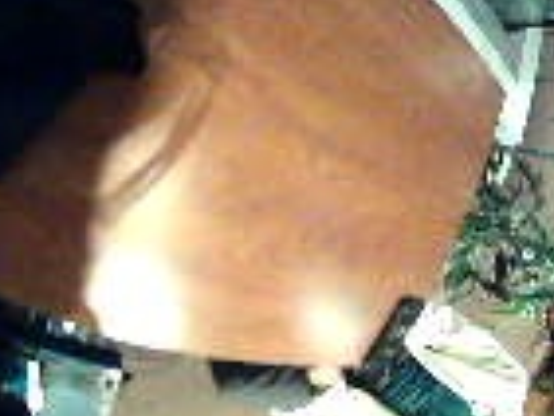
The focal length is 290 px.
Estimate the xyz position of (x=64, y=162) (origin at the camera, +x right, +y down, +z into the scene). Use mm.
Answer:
(-208, -37, 248)

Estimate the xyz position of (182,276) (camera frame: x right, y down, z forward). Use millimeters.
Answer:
(-108, 81, 333)

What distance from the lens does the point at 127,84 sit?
0.248 metres

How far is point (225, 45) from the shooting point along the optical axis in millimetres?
270

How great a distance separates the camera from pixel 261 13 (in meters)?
0.271

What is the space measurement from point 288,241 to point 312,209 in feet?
0.161

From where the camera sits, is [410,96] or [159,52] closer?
[159,52]

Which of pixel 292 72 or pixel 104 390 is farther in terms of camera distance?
pixel 104 390

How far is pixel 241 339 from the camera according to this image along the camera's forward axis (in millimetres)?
394

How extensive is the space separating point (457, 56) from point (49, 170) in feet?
1.936

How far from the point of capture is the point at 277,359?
0.432 m

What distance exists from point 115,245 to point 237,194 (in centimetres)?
14.4

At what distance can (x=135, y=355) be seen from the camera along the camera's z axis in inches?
48.14

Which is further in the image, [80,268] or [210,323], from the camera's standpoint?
[210,323]

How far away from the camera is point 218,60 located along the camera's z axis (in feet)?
0.895

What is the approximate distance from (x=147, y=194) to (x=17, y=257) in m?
0.166

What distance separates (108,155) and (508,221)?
3.259 ft

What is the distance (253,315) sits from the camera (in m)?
0.388

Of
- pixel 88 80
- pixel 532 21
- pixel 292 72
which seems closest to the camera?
pixel 88 80

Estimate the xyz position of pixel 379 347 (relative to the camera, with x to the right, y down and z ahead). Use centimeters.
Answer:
(18.3, 25.8, 50.7)

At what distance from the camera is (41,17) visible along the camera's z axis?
171mm

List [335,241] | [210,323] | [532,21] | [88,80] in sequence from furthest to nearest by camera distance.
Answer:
[532,21], [335,241], [210,323], [88,80]

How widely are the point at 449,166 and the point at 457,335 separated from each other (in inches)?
24.94
